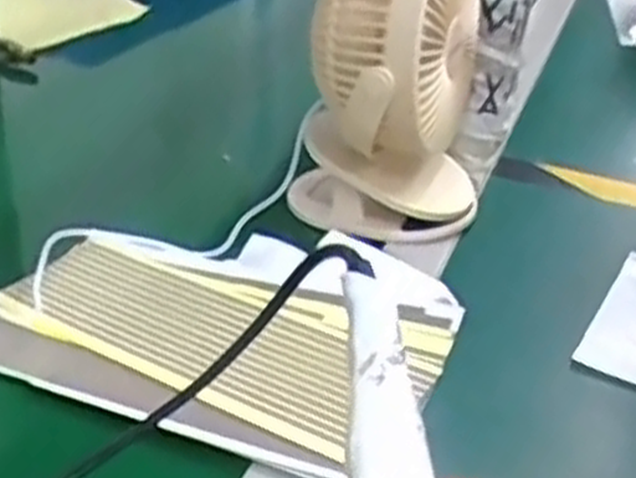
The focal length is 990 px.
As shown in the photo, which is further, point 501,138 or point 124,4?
point 124,4

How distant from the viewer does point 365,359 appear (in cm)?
28.5

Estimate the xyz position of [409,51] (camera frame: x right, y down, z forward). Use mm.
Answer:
(51, -104, 547)

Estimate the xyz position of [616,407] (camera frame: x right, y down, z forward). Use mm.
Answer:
(160, 90, 524)

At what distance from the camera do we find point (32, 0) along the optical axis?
3.469 feet

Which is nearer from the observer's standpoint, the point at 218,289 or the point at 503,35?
the point at 218,289

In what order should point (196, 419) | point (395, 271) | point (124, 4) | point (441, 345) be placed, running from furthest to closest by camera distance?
1. point (124, 4)
2. point (395, 271)
3. point (441, 345)
4. point (196, 419)

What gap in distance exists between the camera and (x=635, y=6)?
1.13 m

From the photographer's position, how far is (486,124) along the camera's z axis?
2.361ft

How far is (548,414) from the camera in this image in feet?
1.78

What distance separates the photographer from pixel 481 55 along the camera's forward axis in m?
0.68

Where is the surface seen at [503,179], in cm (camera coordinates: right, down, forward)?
(14.0, -4.5, 74.0)

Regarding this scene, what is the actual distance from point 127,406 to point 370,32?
25.5cm

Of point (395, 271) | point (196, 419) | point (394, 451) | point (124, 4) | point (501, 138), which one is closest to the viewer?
point (394, 451)

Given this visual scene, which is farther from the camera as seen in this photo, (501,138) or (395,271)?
(501,138)

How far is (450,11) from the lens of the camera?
58.3 cm

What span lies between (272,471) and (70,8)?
733 millimetres

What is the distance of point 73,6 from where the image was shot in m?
1.04

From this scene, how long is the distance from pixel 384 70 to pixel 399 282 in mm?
122

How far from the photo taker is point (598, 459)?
53.2cm

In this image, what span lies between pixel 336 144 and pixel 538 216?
19.4 centimetres

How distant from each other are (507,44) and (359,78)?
6.78 inches

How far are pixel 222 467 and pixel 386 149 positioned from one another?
0.24 meters
